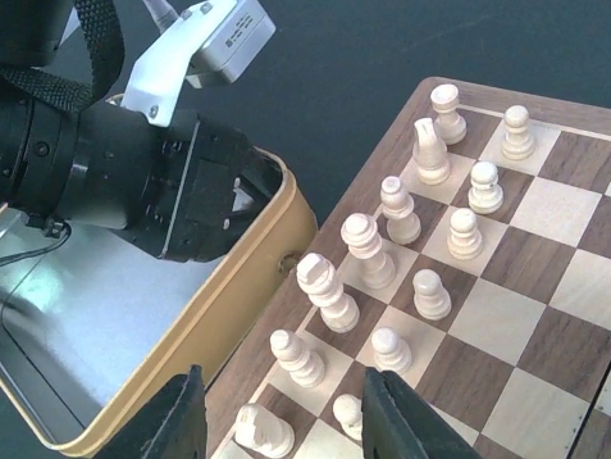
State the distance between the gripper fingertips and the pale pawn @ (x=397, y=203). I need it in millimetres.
148 millimetres.
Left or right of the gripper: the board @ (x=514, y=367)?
Right.
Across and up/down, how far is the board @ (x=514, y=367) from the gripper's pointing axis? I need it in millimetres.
Right by 96 millimetres / down by 69 millimetres.
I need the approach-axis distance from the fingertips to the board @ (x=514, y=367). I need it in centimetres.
8.7 centimetres.
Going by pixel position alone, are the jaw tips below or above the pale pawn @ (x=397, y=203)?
Below.
